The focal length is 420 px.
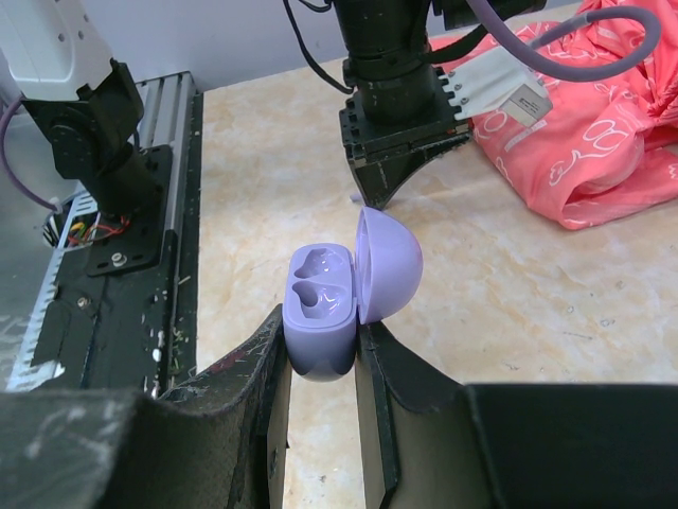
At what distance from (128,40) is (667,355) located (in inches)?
29.40

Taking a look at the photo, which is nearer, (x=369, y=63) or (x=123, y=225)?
(x=369, y=63)

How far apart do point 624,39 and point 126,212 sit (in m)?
0.52

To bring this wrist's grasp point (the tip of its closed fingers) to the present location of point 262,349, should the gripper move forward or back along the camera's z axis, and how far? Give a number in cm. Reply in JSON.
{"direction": "back", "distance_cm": 4.7}

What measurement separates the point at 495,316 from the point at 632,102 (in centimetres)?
21.8

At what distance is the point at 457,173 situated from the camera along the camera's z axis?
0.42 metres

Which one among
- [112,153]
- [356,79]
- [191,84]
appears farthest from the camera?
[191,84]

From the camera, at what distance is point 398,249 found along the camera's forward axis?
111 millimetres

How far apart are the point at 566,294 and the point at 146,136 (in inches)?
21.14

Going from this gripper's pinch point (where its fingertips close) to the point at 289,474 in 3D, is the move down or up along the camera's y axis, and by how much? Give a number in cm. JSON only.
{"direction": "down", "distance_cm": 12.0}

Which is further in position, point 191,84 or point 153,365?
point 191,84

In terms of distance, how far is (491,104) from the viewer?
30.1cm

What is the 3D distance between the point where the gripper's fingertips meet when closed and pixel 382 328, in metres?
0.03

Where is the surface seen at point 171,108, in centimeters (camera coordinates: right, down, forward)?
(-24.4, -21.7, 59.9)

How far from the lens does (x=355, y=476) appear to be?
26.1cm

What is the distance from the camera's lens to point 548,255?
13.63 inches

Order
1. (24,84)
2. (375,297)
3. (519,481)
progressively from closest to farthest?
(519,481)
(375,297)
(24,84)

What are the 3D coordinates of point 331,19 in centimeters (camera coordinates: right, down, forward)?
(-1.2, -36.9, 63.9)

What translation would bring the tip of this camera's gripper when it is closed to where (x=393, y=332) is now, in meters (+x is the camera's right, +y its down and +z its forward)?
(0.046, 0.037, 0.173)

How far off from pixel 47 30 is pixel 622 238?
47.6 cm

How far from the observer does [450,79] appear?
0.31 meters

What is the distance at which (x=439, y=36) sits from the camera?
2.035 feet

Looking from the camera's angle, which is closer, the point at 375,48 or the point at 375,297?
the point at 375,297

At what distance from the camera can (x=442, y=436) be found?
0.145 feet

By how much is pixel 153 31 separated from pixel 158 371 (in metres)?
0.53

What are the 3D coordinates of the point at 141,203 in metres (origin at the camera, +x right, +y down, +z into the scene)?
(-0.209, -0.058, 0.437)

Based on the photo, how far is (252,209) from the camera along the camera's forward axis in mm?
435
